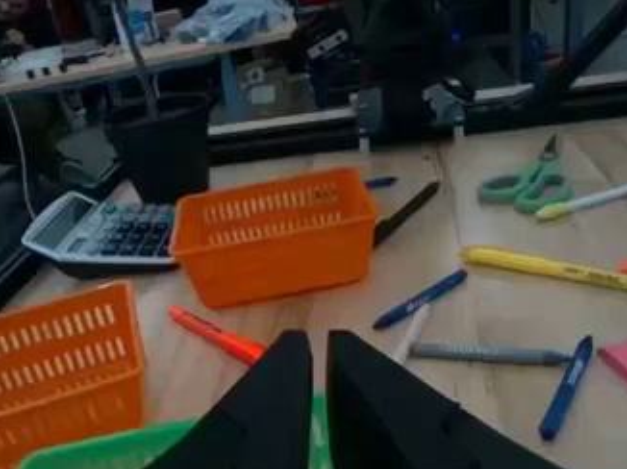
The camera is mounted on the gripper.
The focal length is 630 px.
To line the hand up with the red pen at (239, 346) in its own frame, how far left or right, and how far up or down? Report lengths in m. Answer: 0.033 m to the left, then 0.143 m down
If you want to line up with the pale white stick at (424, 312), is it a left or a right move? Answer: right
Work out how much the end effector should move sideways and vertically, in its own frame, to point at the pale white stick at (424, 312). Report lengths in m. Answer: 0.092 m to the right, then 0.123 m down
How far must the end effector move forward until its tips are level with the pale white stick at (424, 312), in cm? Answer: roughly 28.6 cm
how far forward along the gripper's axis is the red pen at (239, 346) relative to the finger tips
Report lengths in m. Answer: roughly 0.275 m
